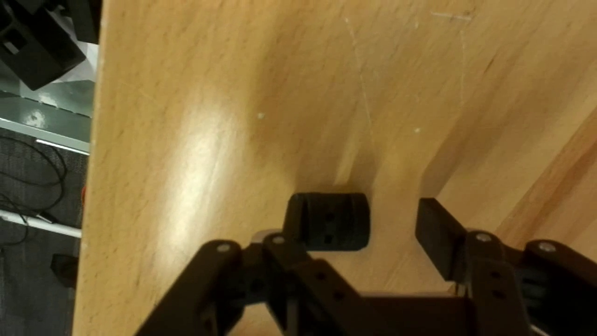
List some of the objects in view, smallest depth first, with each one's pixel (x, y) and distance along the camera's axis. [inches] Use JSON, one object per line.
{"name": "black plastic part", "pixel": [320, 221], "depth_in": 6.4}
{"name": "black plastic part", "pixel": [33, 46], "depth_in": 12.3}
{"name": "white pole", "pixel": [13, 217], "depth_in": 49.8}
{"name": "black cable", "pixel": [18, 208], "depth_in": 50.7}
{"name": "black plastic part", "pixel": [65, 267], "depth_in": 55.5}

